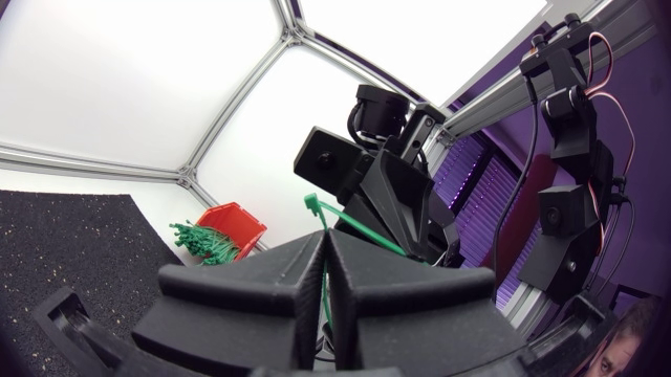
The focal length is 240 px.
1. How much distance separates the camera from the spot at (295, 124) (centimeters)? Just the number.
86.2
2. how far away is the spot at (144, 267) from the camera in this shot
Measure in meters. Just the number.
0.341
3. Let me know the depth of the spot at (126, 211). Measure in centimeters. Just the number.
42.5
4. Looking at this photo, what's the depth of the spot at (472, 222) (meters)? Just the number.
2.335
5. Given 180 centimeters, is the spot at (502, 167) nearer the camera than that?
no
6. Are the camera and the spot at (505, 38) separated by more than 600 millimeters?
no
